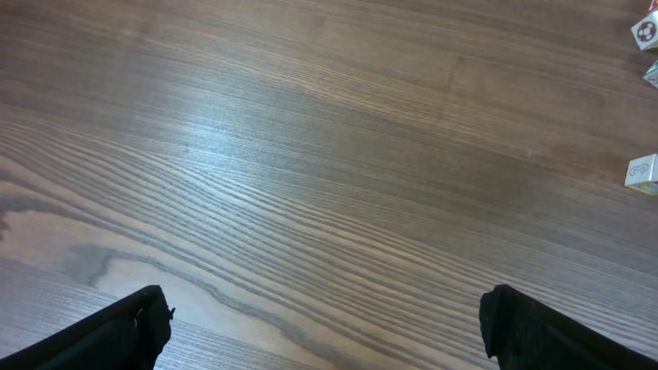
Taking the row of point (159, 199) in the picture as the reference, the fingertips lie below it.
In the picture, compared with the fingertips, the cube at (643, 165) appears higher.
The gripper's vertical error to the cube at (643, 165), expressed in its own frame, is 6.2 centimetres down.
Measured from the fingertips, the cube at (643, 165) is 41.8 centimetres away.
